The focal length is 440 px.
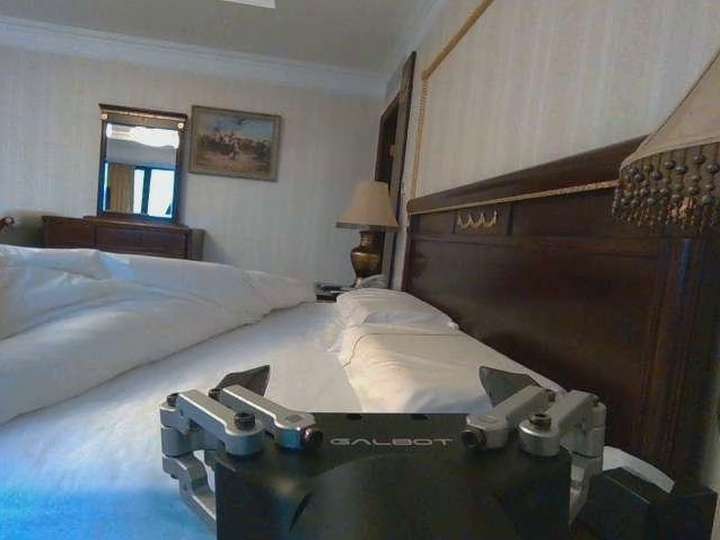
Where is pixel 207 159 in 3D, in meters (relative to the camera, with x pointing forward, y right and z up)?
(4.049, -1.408, 1.013)

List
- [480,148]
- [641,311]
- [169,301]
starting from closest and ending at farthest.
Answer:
[641,311]
[169,301]
[480,148]

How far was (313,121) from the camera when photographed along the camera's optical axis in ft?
13.63

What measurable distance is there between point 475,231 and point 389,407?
951mm

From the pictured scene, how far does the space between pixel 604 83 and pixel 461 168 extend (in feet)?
3.03

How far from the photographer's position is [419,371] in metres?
0.95

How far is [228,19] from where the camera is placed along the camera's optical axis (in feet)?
11.05

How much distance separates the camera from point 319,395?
103.2 cm

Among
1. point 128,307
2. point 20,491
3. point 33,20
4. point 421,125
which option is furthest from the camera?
point 33,20

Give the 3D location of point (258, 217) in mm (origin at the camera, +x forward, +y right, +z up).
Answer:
(4157, -952, 494)

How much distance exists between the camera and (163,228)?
360.2 centimetres

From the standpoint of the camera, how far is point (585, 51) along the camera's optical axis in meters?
1.14

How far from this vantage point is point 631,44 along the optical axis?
3.210 ft

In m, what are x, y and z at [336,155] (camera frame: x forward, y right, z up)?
(4.208, -0.222, 1.088)

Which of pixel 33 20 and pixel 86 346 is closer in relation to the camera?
pixel 86 346

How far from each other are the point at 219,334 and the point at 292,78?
328.5 centimetres

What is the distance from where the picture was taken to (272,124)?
4104 mm

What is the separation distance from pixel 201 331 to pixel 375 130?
3323 millimetres

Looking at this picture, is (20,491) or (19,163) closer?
(20,491)

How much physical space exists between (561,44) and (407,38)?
2257 mm

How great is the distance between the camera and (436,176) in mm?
2335

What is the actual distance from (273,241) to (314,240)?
0.38 meters

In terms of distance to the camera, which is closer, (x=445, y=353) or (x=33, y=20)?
(x=445, y=353)
